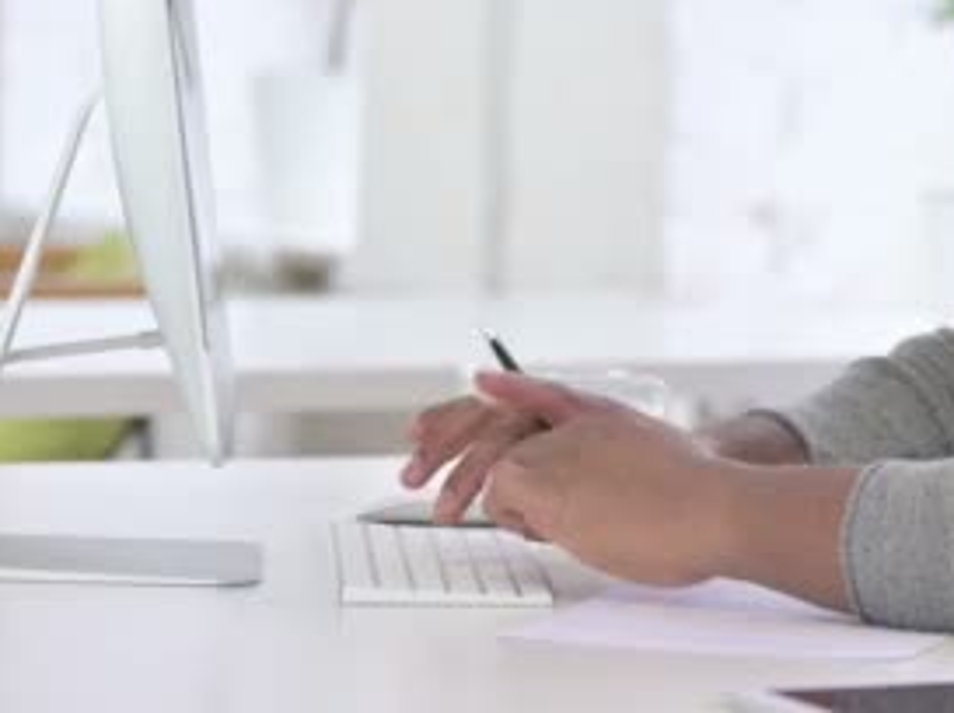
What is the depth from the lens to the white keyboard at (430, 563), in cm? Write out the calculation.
Opposite edges: (335, 562), (543, 569)
True size parallel to the image plane ≈ 11.1 cm
Apparent size = sqrt((543 - 335)^2 + (569 - 562)^2) = 208 px
Focal length ≈ 5100 px
Distance from the camera = focal length * true size / apparent size = 5100 * 11.1 / 208 = 272.2 cm
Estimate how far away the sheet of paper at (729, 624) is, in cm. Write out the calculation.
Opposite edges: (527, 622), (940, 638)
True size parallel to the image plane ≈ 20.7 cm
Apparent size = sqrt((940 - 527)^2 + (638 - 622)^2) = 413 px
Distance from the camera = focal length * true size / apparent size = 5100 * 20.7 / 413 = 255.6 cm
